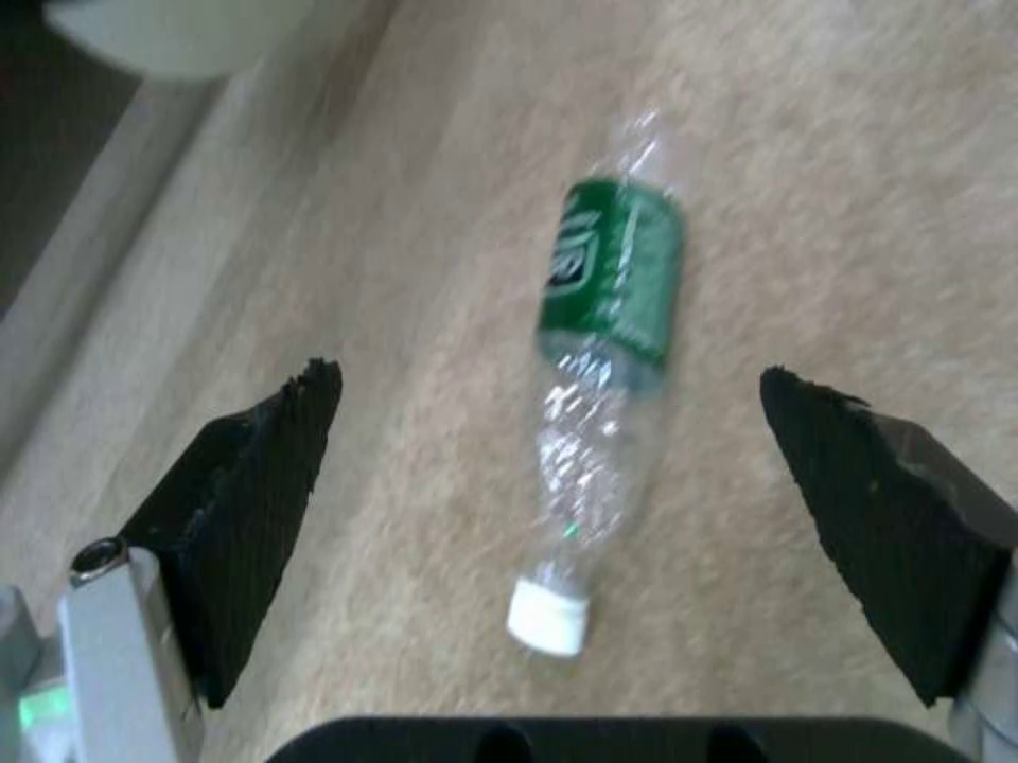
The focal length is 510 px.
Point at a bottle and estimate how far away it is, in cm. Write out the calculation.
Pixel: (616, 261)
Opposite edges: (537, 376), (663, 391)
Size in pixels = sqrt((663 - 537)^2 + (391 - 376)^2) = 127 px
True size: about 5.4 cm
Depth = focal length * true size / size in pixels = 510 * 5.4 / 127 = 21.7 cm
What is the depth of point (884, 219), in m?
0.24
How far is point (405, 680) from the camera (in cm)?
25.7
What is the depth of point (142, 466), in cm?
38.0
